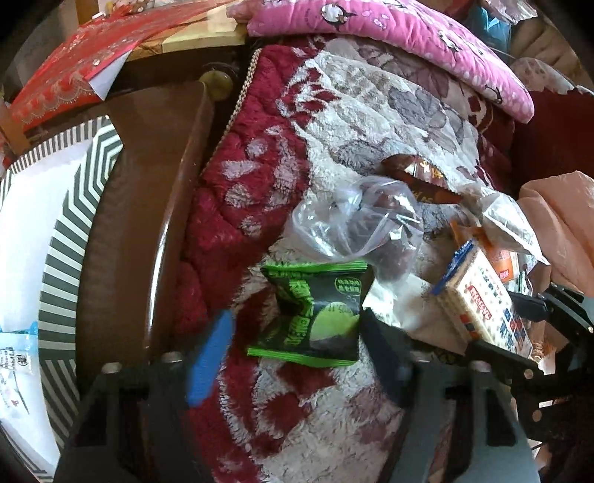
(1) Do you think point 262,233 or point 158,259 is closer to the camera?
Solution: point 158,259
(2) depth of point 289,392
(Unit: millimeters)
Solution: 116
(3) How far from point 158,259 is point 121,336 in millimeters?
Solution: 56
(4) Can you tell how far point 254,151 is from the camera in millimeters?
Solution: 178
